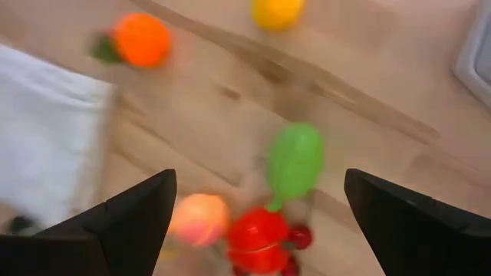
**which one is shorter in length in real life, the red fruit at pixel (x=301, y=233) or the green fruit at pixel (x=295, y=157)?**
the red fruit

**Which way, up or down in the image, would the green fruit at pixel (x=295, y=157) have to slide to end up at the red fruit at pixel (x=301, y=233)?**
down

